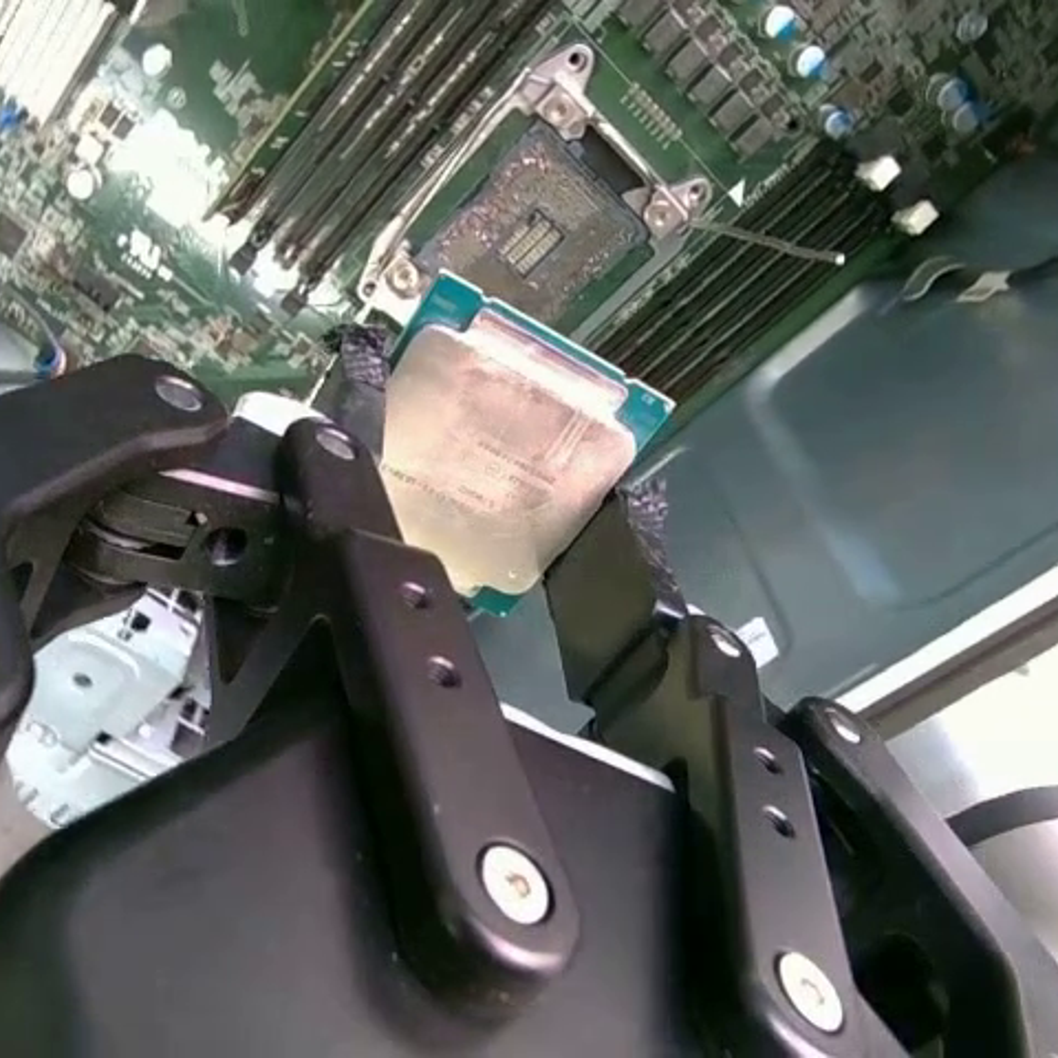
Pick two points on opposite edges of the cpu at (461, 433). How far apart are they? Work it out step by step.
True size ≈ 4.1 cm
Opposite edges: (387, 389), (593, 513)
Size in the image = √((593 − 387)² + (513 − 389)²) = 240 px
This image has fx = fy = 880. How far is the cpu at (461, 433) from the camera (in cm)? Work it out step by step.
Distance = focal length × true size / size in the image = 880 × 4.1 / 240 = 15.0 cm
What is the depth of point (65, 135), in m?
0.27
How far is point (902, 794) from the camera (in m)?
0.10
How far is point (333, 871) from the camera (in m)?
0.06
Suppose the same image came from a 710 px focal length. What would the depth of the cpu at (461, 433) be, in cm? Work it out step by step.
Distance = focal length × true size / size in the image = 710 × 4.1 / 240 = 12.1 cm
